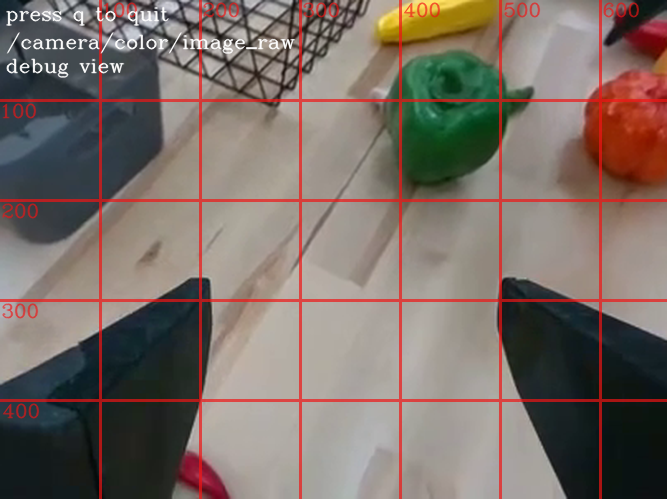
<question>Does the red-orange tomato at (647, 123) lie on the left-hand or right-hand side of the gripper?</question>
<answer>right</answer>
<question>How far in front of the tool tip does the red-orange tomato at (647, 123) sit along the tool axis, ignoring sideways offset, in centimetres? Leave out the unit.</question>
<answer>25.7</answer>
